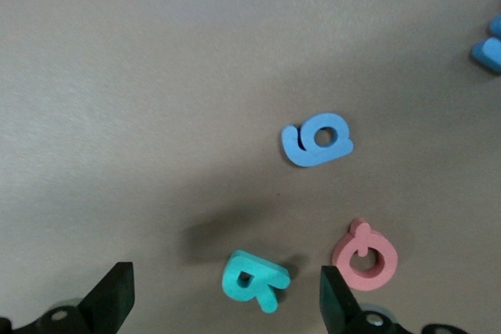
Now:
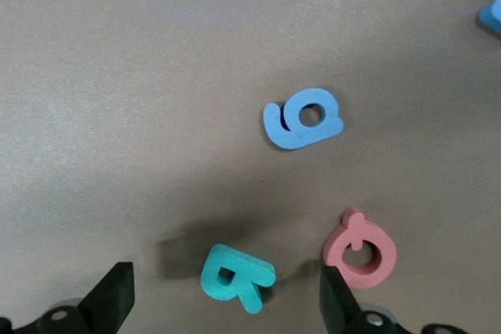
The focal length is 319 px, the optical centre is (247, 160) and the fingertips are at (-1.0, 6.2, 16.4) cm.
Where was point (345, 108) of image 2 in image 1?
[355, 130]
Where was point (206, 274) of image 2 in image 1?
[226, 277]
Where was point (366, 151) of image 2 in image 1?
[372, 168]
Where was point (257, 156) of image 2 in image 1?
[274, 171]
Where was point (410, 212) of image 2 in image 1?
[411, 223]
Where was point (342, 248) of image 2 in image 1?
[350, 254]
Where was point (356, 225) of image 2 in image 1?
[362, 234]
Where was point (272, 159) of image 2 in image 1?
[287, 174]
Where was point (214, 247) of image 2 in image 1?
[235, 253]
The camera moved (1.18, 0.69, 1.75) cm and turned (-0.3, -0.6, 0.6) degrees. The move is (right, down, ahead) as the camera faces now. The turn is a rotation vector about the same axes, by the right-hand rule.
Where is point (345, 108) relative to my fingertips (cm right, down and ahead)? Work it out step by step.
In image 1: (355, 130)
Lens distortion: small
Corrected for the turn = (355, 130) rotated by (0.3, 0.6, -0.6) degrees = (358, 127)
Parallax in y = 127 − 108 = 19 px
Pixels from centre = 127 − 160 = -33 px
Depth = (focal length × move down − pixels from centre × move ahead) / parallax = (319 × 0.69 − (-33) × 1.75) / 19 = (220.11 − (-57.75)) / 19 = 277.86 / 19 = 14.6 cm
Right of the camera = (x − centre x) × depth / focal length = (345 − 247) × 14.6 / 319 = 4.5 cm
Down from the camera = (y − centre y) × depth / focal length = (108 − 160) × 14.6 / 319 = -2.4 cm
Offset = (right, down, depth) − fingertips = (4.5, -2.4, 14.6) − (-1.0, 6.2, 16.4) = (5.5, -8.6, -1.8) cm
Would closing now pinch that exact spot? no
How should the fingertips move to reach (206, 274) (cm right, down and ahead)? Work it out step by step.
In image 1: (226, 277)
Lens distortion: small
Corrected for the turn = (226, 277) rotated by (0.3, 0.6, -0.6) degrees = (231, 275)
Parallax in x = 231 − 206 = 25 px
Pixels from centre = 231 − 247 = -16 px
Depth = (focal length × move right − pixels from centre × move ahead) / parallax = (319 × 1.18 − (-16) × 1.75) / 25 = (376.42 − (-28)) / 25 = 404.42 / 25 = 16.2 cm
Right of the camera = (x − centre x) × depth / focal length = (206 − 247) × 16.2 / 319 = -2.1 cm
Down from the camera = (y − centre y) × depth / focal length = (274 − 160) × 16.2 / 319 = 5.8 cm
Offset = (right, down, depth) − fingertips = (-2.1, 5.8, 16.2) − (-1.0, 6.2, 16.4) = (-1.1, -0.4, -0.2) cm
Would closing now pinch that exact spot? yes
